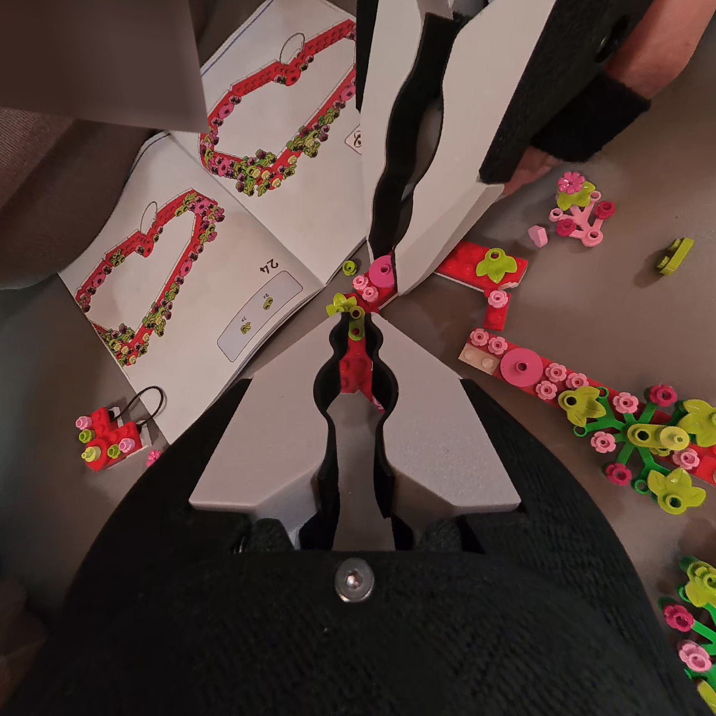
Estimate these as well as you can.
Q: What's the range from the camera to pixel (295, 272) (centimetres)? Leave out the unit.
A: 18.1
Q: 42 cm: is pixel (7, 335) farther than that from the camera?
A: No
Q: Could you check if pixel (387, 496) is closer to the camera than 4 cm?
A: No
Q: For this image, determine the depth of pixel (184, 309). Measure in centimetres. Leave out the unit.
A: 19.7
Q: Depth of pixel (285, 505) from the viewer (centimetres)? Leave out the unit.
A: 6.8
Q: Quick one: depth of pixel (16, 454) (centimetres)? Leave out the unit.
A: 22.4
